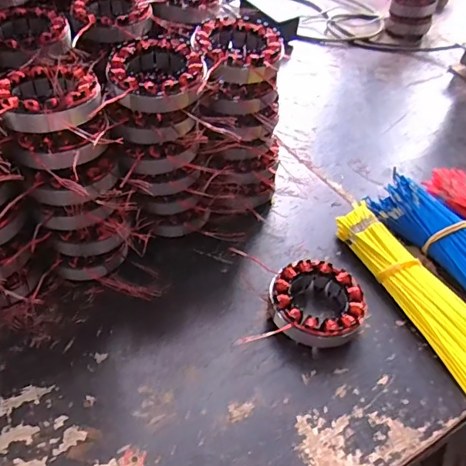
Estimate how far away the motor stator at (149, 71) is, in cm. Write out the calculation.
Edges: (105, 75), (205, 75)
Physical span ~ 9.1 cm
Span in the image = 205 - 105 = 100 px
Focal length ~ 460 px
Depth = focal length * physical span / span in the image = 460 * 9.1 / 100 = 41.9 cm
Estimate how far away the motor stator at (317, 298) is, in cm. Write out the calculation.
Edges: (268, 304), (367, 304)
Physical span ~ 9.4 cm
Span in the image = 367 - 268 = 99 px
Depth = focal length * physical span / span in the image = 460 * 9.4 / 99 = 43.7 cm
